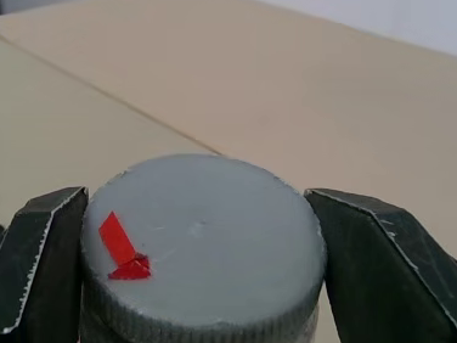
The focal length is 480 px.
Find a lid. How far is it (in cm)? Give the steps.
Position in the image: (203, 251)
Opposite edges: (83, 263), (324, 250)
Span in the image = sqrt((324 - 83)^2 + (263 - 250)^2) = 241 px
Actual span ≈ 4.3 cm
Depth = focal length * actual span / span in the image = 480 * 4.3 / 241 = 8.6 cm
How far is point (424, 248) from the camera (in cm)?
6.7
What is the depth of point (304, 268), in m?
0.082
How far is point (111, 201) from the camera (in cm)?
9.4
